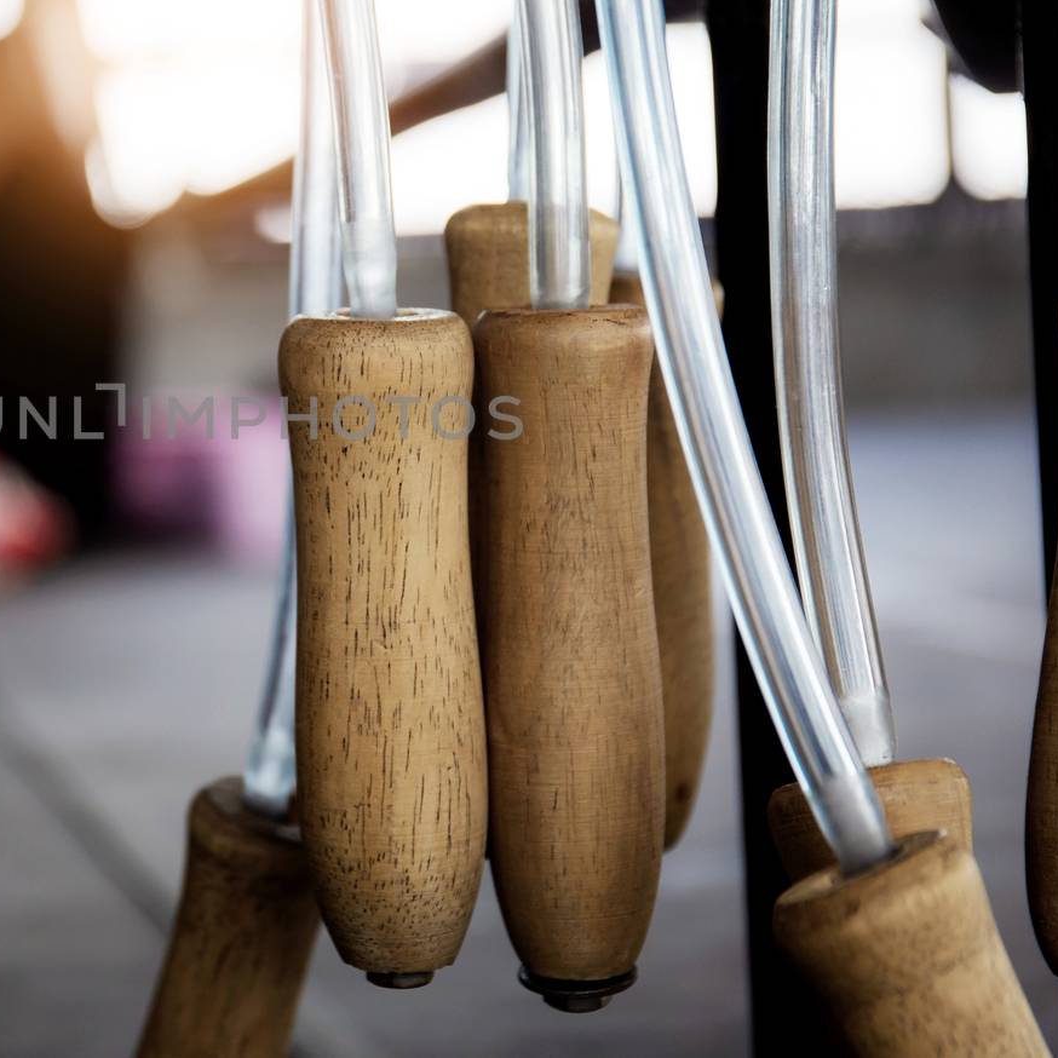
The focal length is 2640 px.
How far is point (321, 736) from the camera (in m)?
0.485
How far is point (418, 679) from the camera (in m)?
0.484
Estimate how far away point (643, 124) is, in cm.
48.6
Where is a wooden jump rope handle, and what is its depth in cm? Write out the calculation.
Position in the image: (574, 648)
Edge pixels: (562, 311), (579, 1008)
Size in the image = √((579 − 562)² + (1008 − 311)²) = 697 px
True size ≈ 13.0 cm
Depth = focal length × true size ÷ size in the image = 2640 × 13.0 ÷ 697 = 49.2 cm
